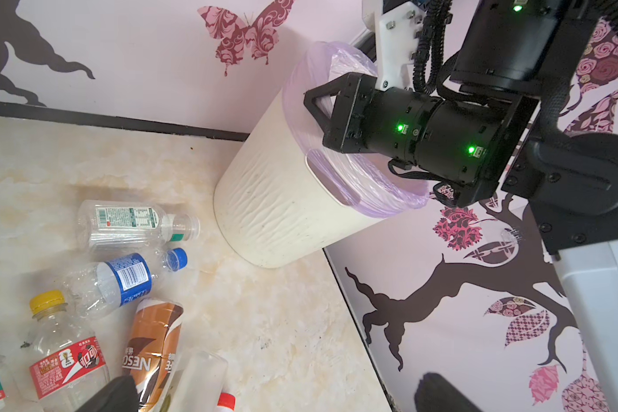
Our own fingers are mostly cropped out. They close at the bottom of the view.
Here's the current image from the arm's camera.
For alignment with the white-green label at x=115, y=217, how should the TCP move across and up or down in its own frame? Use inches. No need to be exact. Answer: Left 8 inches and down 3 inches
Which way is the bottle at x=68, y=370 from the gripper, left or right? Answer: Left
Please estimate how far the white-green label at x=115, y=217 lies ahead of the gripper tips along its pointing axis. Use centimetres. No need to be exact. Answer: 29 centimetres
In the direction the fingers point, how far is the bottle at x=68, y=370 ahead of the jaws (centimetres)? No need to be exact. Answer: 14 centimetres
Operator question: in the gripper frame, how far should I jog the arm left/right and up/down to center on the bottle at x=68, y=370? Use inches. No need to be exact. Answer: Left 8 inches and down 6 inches
